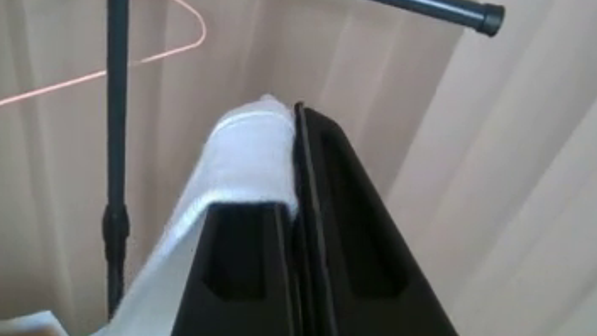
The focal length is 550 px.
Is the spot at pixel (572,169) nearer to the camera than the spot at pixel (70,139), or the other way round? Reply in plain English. The closer one is the spot at pixel (572,169).
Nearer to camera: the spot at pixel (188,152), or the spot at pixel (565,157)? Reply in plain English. The spot at pixel (565,157).
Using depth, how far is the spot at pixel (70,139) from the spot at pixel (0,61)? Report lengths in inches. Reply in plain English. My estimate is 7.1 in.
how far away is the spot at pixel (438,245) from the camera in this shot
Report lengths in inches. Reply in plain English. It's 38.3 in away.
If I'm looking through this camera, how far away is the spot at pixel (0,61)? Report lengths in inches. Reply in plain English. The depth is 33.6 in.
